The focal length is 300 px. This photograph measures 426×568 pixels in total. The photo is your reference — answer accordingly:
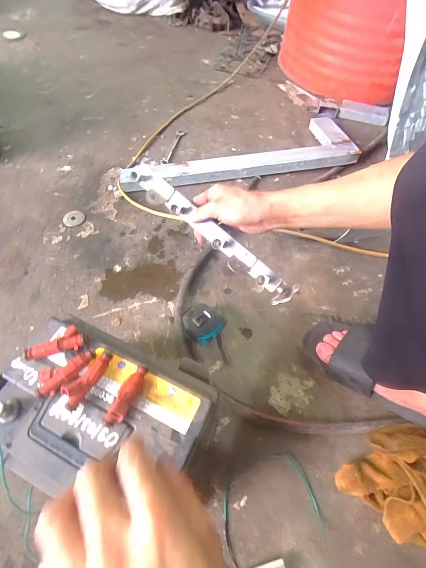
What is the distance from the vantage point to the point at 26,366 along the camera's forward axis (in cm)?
35.4

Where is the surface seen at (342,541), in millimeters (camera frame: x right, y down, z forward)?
(186, 369, 427)

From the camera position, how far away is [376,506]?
0.44 metres

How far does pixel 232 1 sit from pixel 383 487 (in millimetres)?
2094

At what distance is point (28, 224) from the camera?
72.3 centimetres

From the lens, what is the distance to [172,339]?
57.0 cm

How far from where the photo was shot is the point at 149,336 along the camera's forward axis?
0.58 metres

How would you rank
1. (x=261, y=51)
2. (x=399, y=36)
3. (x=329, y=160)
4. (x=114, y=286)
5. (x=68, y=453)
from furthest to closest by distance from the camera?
(x=261, y=51) > (x=399, y=36) > (x=329, y=160) > (x=114, y=286) > (x=68, y=453)

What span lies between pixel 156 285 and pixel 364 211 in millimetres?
418

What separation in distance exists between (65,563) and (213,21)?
1.89 metres

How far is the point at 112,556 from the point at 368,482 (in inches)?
17.25

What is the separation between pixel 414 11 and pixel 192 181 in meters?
0.52

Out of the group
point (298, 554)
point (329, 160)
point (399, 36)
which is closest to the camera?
point (298, 554)

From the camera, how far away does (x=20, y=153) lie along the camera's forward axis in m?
0.87

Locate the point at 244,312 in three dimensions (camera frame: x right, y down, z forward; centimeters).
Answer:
(6.4, 5.7, 60.7)

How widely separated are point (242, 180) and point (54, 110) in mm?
723

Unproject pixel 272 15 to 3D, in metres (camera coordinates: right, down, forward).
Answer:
(0.276, -1.253, 1.389)

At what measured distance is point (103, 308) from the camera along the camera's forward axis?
607 millimetres

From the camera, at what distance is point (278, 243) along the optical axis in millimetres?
694

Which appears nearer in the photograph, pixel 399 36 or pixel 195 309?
pixel 195 309

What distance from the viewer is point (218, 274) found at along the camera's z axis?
2.182ft

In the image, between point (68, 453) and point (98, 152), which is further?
point (98, 152)
